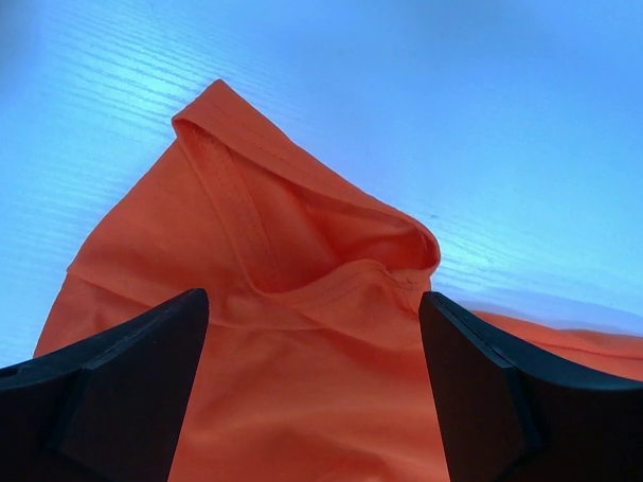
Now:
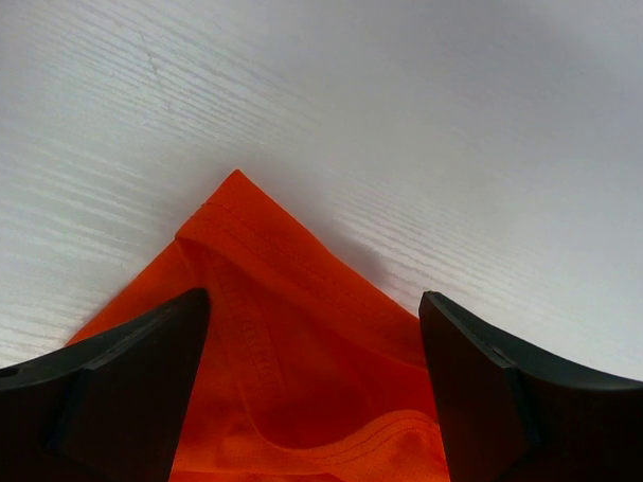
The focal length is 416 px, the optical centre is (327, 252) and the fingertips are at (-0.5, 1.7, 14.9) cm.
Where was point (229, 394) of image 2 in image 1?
[229, 263]
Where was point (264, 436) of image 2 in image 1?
[259, 290]
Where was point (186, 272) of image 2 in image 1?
[186, 157]
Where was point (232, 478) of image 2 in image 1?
[239, 335]
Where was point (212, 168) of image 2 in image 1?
[203, 81]
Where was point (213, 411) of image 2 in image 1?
[217, 276]
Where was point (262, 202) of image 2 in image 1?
[242, 104]
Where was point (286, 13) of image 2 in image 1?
out of view
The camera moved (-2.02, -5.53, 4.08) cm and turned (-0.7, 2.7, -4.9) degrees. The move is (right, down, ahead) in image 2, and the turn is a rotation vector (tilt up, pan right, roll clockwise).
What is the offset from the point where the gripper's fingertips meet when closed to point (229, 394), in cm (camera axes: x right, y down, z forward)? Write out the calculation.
Match in image 1: (229, 263)
Lens distortion: small
With the camera's turn undone = (229, 263) rotated by (0.7, -2.7, 4.9) degrees = (208, 249)
Parallax in y = 249 − 394 = -145 px
Pixels from centre = 249 − 252 = -3 px
Depth = (focal length × move down − pixels from centre × move ahead) / parallax = (416 × (-5.53) − (-3) × 4.08) / (-145) = (-2300.48 − (-12.24)) / (-145) = -2288.24 / (-145) = 15.8 cm
Right of the camera = (x − centre x) × depth / focal length = (229 − 327) × 15.8 / 416 = -3.7 cm
Down from the camera = (y − centre y) × depth / focal length = (394 − 252) × 15.8 / 416 = 5.4 cm
Offset = (right, down, depth) − fingertips = (-3.7, 5.4, 15.8) − (-0.5, 1.7, 14.9) = (-3.2, 3.7, 0.9) cm
Would closing now pinch that exact spot? no
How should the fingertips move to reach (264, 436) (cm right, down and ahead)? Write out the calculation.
Match in image 1: (259, 290)
Lens distortion: small
With the camera's turn undone = (259, 290) rotated by (0.7, -2.7, 4.9) degrees = (236, 278)
Parallax in y = 278 − 436 = -158 px
Pixels from centre = 278 − 252 = 26 px
Depth = (focal length × move down − pixels from centre × move ahead) / parallax = (416 × (-5.53) − 26 × 4.08) / (-158) = (-2300.48 − 106.08) / (-158) = -2406.56 / (-158) = 15.2 cm
Right of the camera = (x − centre x) × depth / focal length = (264 − 327) × 15.2 / 416 = -2.3 cm
Down from the camera = (y − centre y) × depth / focal length = (436 − 252) × 15.2 / 416 = 6.7 cm
Offset = (right, down, depth) − fingertips = (-2.3, 6.7, 15.2) − (-0.5, 1.7, 14.9) = (-1.8, 5.0, 0.3) cm
Would closing now pinch that exact spot? no
